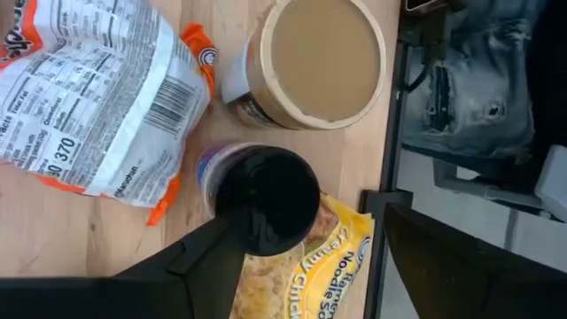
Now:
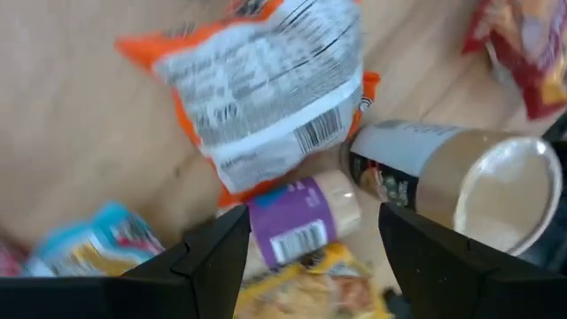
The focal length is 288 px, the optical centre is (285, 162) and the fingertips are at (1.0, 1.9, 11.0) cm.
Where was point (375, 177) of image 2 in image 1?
[244, 113]
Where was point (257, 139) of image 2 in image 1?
[118, 151]
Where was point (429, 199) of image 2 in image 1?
[266, 104]
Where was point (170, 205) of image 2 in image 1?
[109, 257]
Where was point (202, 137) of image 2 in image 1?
[73, 184]
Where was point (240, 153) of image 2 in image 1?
[120, 174]
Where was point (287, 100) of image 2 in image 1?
[114, 101]
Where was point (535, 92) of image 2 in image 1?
out of view
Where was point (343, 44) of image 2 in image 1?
[122, 19]
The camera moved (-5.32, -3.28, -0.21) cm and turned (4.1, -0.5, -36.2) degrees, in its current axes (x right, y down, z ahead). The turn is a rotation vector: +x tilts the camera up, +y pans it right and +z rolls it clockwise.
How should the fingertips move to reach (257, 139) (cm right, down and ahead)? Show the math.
Same point in image 1: (118, 151)
Lens distortion: small
Without the rotation = (118, 151) rotated by (-4.1, 0.5, 36.2) degrees = (155, 76)
Shift in x = 155 − 257 = -102 px
Pixels from centre = 155 − 285 = -130 px
Depth = (focal length × move right − pixels from centre × move ahead) / shift = (288 × (-5.32) − (-130) × (-0.21)) / (-102) = (-1532.16 − 27.3) / (-102) = -1559.46 / (-102) = 15.3 cm
Right of the camera = (x − centre x) × depth / focal length = (257 − 285) × 15.3 / 288 = -1.5 cm
Down from the camera = (y − centre y) × depth / focal length = (139 − 162) × 15.3 / 288 = -1.2 cm
From the fingertips = (right, down, depth) − fingertips = (-1.5, -1.2, 15.3) − (1.0, 1.9, 11.0) = (-2.5, -3.1, 4.3) cm
Between the fingers? no
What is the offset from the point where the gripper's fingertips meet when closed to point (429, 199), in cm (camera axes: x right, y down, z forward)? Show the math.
Same point in image 1: (266, 104)
Lens distortion: small
Without the rotation = (266, 104) rotated by (-4.1, 0.5, 36.2) degrees = (300, 125)
Shift in x = 300 − 429 = -129 px
Pixels from centre = 300 − 285 = 15 px
Depth = (focal length × move right − pixels from centre × move ahead) / shift = (288 × (-5.32) − 15 × (-0.21)) / (-129) = (-1532.16 − (-3.15)) / (-129) = -1529.01 / (-129) = 11.9 cm
Right of the camera = (x − centre x) × depth / focal length = (429 − 285) × 11.9 / 288 = 6.0 cm
Down from the camera = (y − centre y) × depth / focal length = (199 − 162) × 11.9 / 288 = 1.5 cm
From the fingertips = (right, down, depth) − fingertips = (6.0, 1.5, 11.9) − (1.0, 1.9, 11.0) = (5.0, -0.4, 0.9) cm
Between the fingers? maybe
